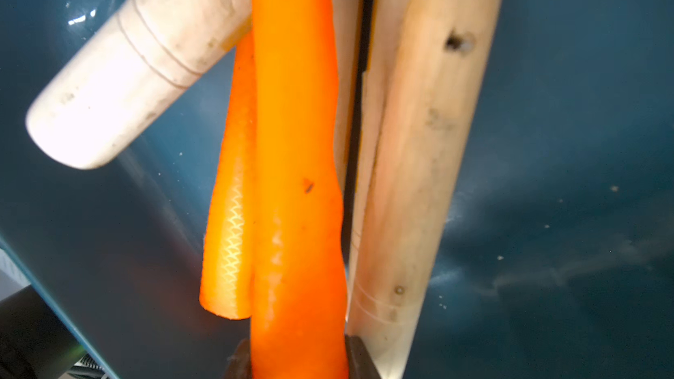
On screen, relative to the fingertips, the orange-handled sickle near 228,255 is higher.
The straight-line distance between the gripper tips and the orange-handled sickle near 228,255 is 0.06 m.
